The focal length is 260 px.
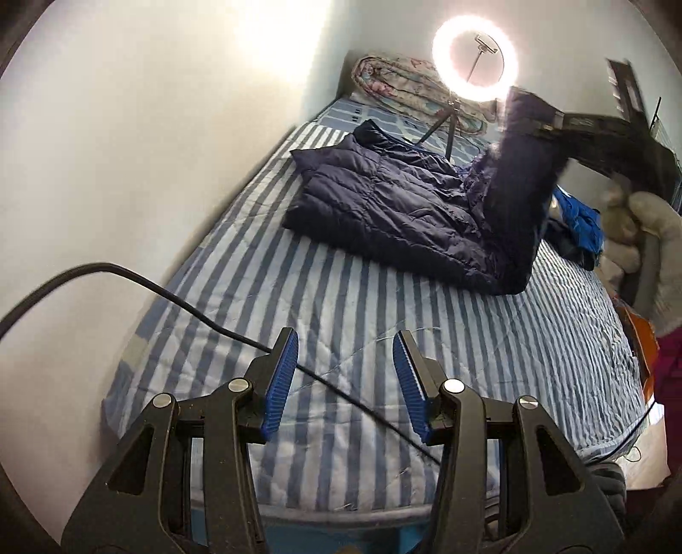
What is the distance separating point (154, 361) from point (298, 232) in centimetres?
22.8

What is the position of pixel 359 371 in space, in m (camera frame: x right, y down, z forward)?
(0.015, 0.091, 0.226)

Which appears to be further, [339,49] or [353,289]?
[339,49]

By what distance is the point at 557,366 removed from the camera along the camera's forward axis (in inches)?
10.63

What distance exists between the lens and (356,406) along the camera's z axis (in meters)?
0.20

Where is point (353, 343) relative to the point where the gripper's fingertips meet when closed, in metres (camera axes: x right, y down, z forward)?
(0.010, 0.035, 0.114)

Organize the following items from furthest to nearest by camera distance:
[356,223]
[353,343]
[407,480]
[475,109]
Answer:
[475,109]
[356,223]
[353,343]
[407,480]

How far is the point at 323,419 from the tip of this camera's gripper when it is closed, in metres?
0.10

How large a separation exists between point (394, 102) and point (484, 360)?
1211 millimetres

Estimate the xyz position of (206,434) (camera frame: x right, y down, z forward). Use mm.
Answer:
(-36, 44, 53)

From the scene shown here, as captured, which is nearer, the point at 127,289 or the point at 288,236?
the point at 127,289

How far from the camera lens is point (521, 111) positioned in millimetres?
178

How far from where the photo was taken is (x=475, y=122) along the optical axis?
1056 mm

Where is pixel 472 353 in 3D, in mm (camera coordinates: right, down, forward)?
(145, 93, 257)

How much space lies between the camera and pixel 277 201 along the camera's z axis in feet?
1.21

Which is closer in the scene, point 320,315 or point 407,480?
point 407,480

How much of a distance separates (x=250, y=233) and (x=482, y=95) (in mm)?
710

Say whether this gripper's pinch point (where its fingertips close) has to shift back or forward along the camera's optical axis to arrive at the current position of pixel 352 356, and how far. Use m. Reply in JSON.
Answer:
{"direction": "forward", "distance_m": 0.104}

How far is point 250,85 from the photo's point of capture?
291mm

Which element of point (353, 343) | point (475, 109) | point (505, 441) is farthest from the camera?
point (475, 109)

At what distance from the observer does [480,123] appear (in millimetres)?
1054

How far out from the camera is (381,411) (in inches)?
8.01

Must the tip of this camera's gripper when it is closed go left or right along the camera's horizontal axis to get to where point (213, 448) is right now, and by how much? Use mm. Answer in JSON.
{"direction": "left", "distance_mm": 32}

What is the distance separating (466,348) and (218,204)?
1.237ft

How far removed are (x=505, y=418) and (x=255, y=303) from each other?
239mm

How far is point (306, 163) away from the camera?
1.378ft

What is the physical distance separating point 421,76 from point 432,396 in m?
1.33
